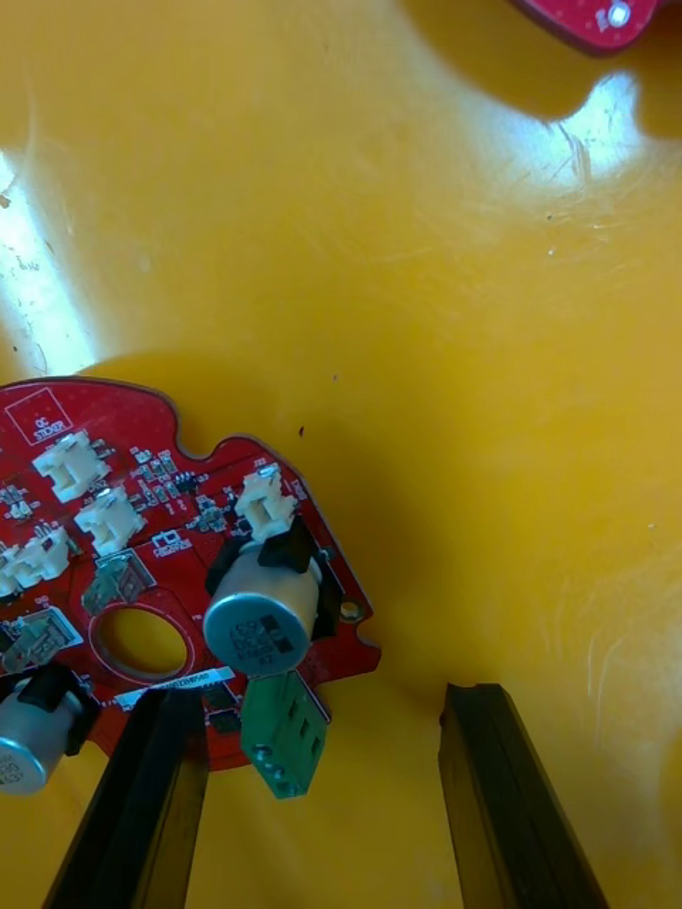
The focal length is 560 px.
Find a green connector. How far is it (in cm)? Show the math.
Pixel: (280, 727)
Edge pixels: (251, 682), (312, 779)
Span in pixels = √((312 - 251)² + (779 - 682)²) = 115 px
Actual span ≈ 2.0 cm
Distance from the camera = focal length · actual span / span in pixels = 560 · 2.0 / 115 = 9.7 cm
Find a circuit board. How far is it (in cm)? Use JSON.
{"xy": [178, 516], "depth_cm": 9.3}
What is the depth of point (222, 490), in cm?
9.0
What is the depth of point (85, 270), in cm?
9.6
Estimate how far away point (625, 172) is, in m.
0.077
